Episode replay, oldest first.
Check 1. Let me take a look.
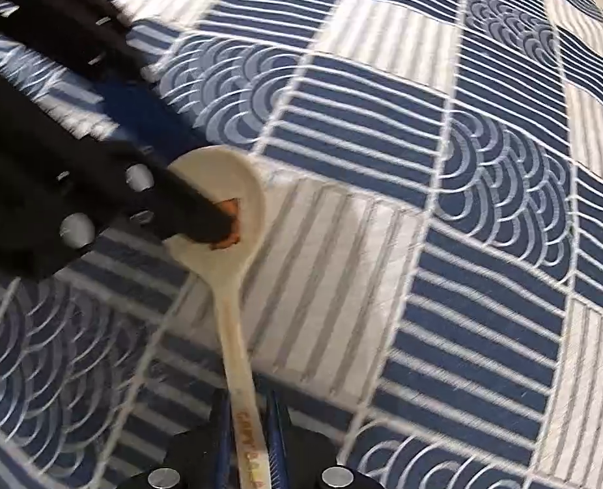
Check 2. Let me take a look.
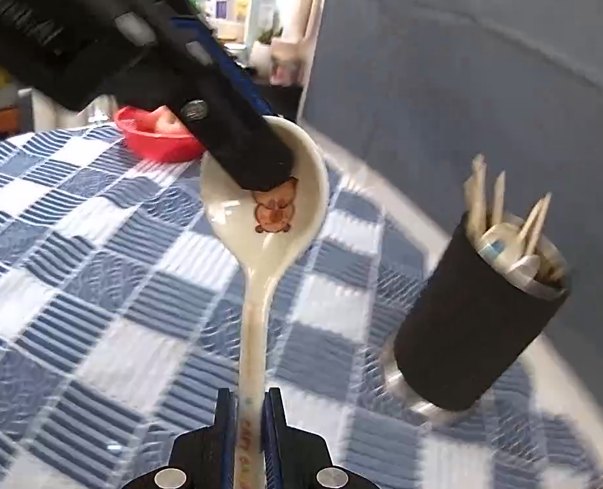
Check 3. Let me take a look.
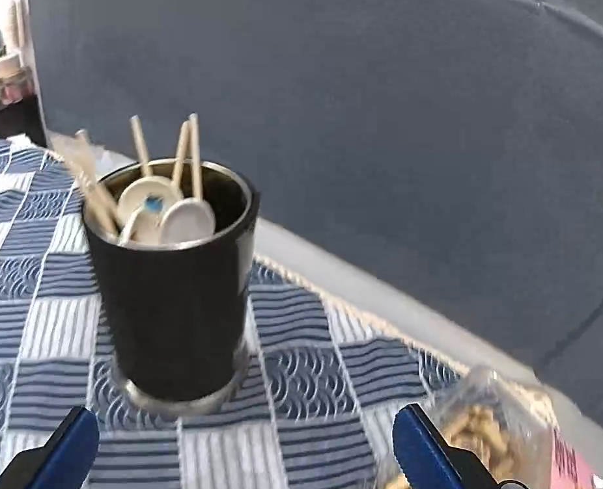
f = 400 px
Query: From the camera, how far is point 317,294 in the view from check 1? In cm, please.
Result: 15.6
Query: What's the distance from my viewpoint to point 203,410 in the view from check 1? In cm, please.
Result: 13.7
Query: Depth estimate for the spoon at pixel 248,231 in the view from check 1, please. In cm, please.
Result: 14.0
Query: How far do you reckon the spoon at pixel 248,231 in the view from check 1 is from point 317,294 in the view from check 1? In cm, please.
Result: 3.8
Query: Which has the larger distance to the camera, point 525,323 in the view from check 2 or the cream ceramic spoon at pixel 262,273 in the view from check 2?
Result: point 525,323 in the view from check 2
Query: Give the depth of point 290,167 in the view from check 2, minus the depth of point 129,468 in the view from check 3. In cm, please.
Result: -11.3
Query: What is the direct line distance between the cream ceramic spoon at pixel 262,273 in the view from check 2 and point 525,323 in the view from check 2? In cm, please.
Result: 22.3
